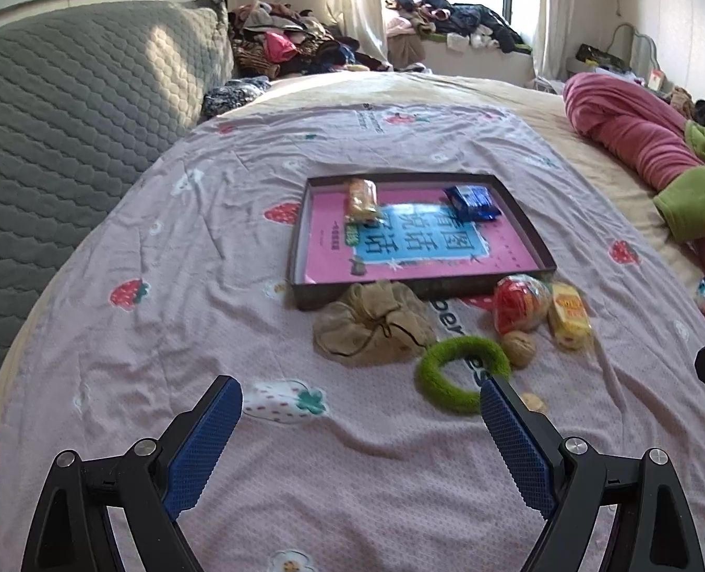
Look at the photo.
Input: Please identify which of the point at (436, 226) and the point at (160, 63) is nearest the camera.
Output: the point at (436, 226)
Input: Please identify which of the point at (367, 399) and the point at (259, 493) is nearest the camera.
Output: the point at (259, 493)
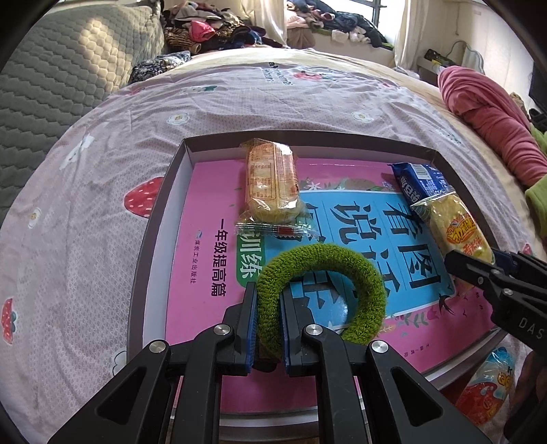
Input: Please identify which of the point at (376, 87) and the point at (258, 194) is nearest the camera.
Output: the point at (258, 194)
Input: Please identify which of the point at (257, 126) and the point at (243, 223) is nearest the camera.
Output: the point at (243, 223)
